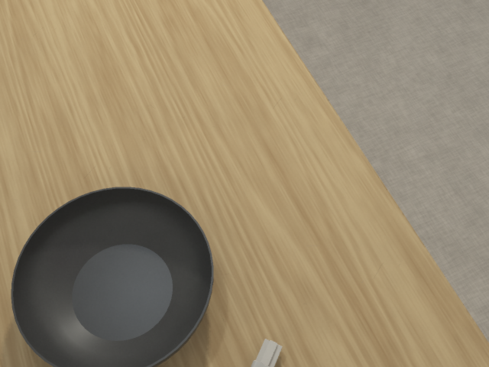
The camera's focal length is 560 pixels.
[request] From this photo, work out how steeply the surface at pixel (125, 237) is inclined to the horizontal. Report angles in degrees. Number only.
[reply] 24
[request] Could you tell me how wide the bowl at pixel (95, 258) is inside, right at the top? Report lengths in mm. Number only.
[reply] 120
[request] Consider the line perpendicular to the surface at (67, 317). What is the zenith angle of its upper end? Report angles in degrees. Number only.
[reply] 24
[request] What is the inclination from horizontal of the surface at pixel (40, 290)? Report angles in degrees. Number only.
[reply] 40
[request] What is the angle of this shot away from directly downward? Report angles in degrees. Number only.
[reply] 29
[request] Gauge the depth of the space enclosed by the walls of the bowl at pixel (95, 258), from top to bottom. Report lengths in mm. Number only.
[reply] 30
